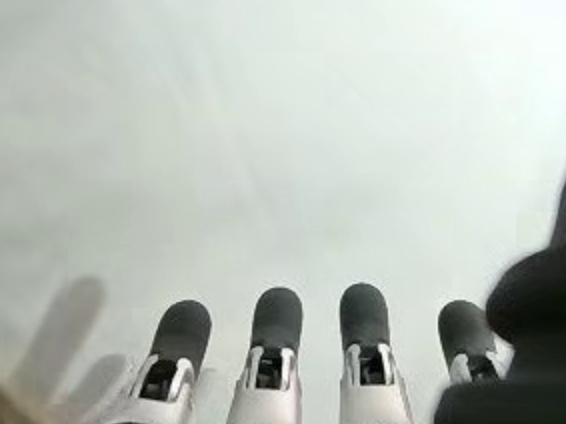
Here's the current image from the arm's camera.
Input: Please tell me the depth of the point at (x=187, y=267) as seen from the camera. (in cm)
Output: 25.1 cm
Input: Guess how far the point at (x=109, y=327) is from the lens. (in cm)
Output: 24.6 cm
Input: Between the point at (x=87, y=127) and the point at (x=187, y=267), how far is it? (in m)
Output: 0.069 m
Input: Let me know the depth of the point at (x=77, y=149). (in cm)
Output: 24.4 cm
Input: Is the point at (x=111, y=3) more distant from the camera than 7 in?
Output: yes
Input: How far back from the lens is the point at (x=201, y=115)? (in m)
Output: 0.251 m
